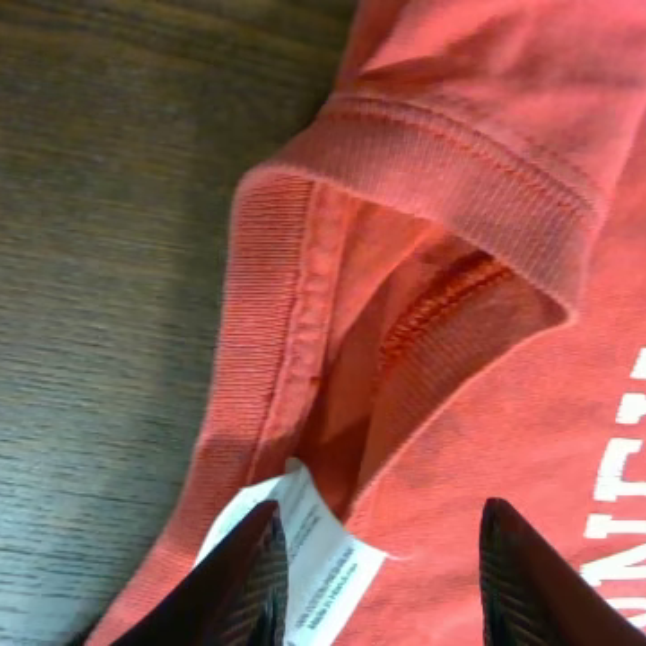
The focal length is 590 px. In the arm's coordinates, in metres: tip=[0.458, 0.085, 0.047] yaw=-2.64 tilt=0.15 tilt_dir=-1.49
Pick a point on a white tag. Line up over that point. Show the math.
White tag: at (336, 564)
Where the gripper would land: (371, 406)
Gap right in the image ≈ -0.008 m
Gap up in the image ≈ -0.034 m
Image right, in the arm's axes = (cos(yaw), sin(yaw)) = (cos(-2.64), sin(-2.64)) = (-0.877, -0.481)
Image up, in the arm's axes = (-sin(yaw), cos(yaw)) = (0.481, -0.877)
Move = gap right × image right + gap up × image up = -0.008 × (-0.877, -0.481) + (-0.034) × (0.481, -0.877) = (-0.009, 0.034) m
Target = tip + move = (0.458, 0.085) + (-0.009, 0.034) = (0.449, 0.119) m
Distance to move = √((-0.009)² + 0.034²) = 0.035 m
Lined up before the move (within 0.02 m)? 0.035 ≥ 0.02, so no
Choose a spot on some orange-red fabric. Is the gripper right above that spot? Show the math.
Orange-red fabric: at (483, 198)
Where the gripper would land: (371, 406)
Gap right in the image ≈ 0.021 m
Gap up in the image ≈ 0.050 m
Image right, in the arm's axes = (cos(yaw), sin(yaw)) = (cos(-2.64), sin(-2.64)) = (-0.877, -0.481)
Image up, in the arm's axes = (-sin(yaw), cos(yaw)) = (0.481, -0.877)
Move = gap right × image right + gap up × image up = 0.021 × (-0.877, -0.481) + 0.050 × (0.481, -0.877) = (0.006, -0.054) m
Target = tip + move = (0.458, 0.085) + (0.006, -0.054) = (0.464, 0.031) m
Distance to move = √(0.006² + (-0.054)²) = 0.054 m
Lined up (within 0.02 m)? 0.054 ≥ 0.02, so no
